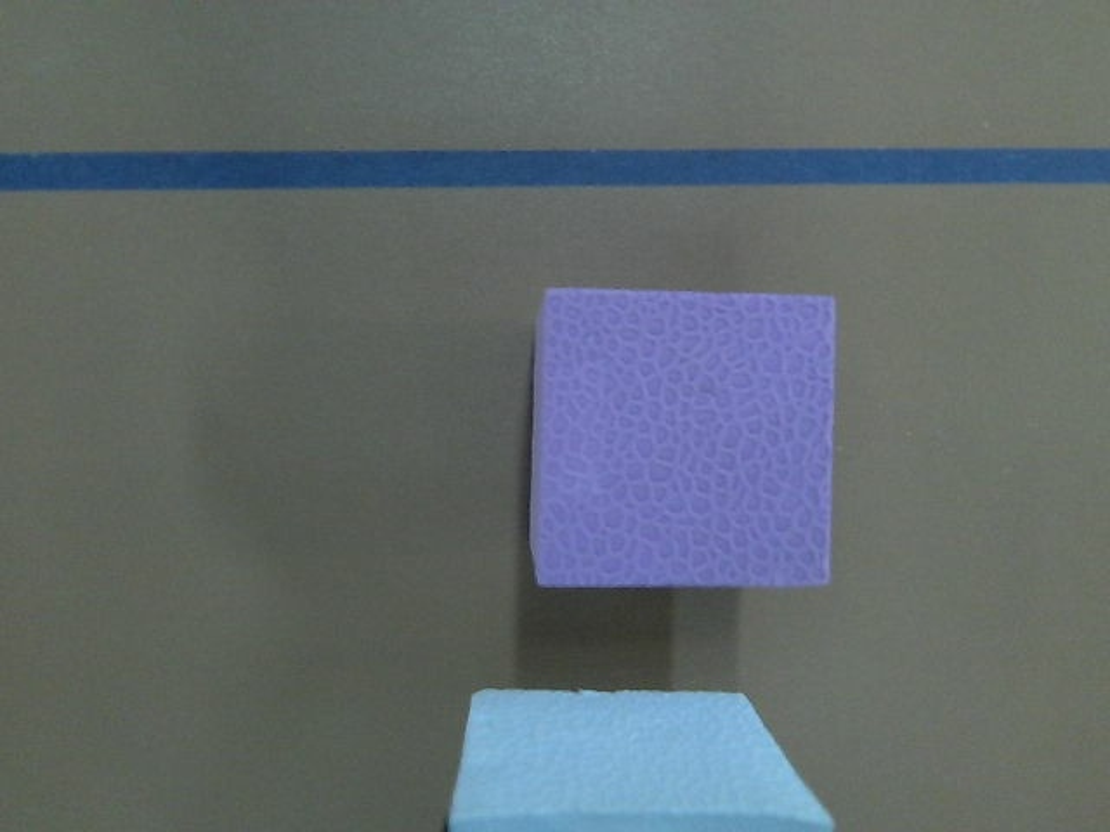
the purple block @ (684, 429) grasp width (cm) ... 6
